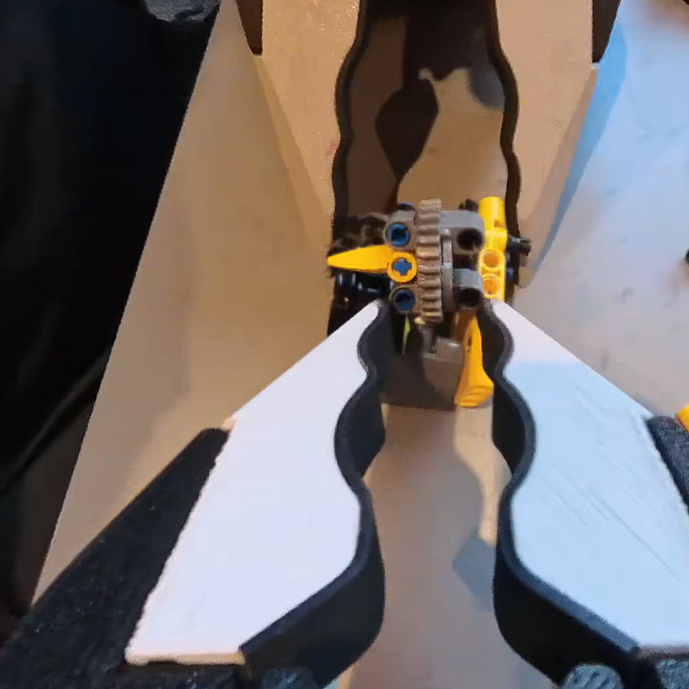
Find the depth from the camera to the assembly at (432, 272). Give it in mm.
Roughly 135mm
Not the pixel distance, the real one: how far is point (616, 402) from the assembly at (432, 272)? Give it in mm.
Roughly 56mm
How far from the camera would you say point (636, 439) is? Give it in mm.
Roughly 85mm
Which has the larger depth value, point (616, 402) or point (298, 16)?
Point (298, 16)
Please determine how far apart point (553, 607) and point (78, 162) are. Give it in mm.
Roughly 322mm
